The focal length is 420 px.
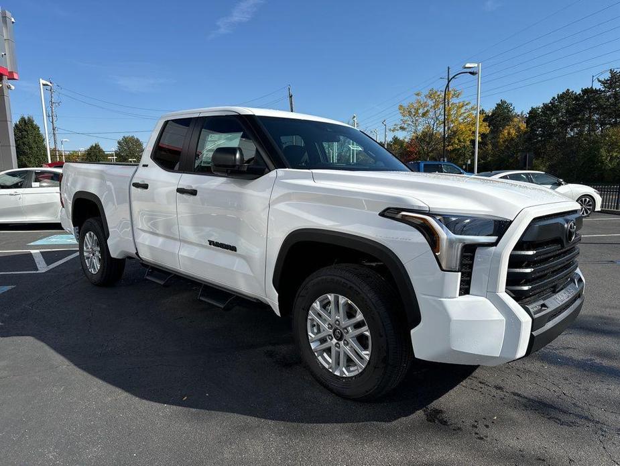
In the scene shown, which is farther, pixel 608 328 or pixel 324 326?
pixel 608 328

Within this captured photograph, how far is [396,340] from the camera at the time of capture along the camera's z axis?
248cm

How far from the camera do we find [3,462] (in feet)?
7.36

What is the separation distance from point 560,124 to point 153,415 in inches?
2477

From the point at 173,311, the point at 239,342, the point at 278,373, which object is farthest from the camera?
the point at 173,311

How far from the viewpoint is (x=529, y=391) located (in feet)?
9.66

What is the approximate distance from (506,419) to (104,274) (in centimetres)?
468

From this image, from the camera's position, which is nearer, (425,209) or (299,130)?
(425,209)

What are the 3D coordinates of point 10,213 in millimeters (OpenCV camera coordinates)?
(-7604, -485, 10703)

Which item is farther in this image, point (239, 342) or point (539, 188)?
point (239, 342)

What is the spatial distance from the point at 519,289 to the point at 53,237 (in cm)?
1041

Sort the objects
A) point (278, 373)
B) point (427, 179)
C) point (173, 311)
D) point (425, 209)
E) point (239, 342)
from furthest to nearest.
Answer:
point (173, 311) > point (239, 342) > point (278, 373) > point (427, 179) > point (425, 209)

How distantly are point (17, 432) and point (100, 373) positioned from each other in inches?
29.6

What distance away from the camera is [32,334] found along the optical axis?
404cm

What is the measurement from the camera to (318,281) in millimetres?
2803

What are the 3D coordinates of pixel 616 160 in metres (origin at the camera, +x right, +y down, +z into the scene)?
(27.96, -6.56, 38.41)

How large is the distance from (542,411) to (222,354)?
2392 mm

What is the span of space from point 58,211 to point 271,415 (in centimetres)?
1046

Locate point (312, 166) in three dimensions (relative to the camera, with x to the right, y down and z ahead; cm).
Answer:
(2, -51, 323)

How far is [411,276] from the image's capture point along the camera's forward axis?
7.60ft

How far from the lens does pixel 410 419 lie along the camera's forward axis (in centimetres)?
262

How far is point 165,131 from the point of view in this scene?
4.34m

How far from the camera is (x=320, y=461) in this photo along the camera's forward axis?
2252 mm
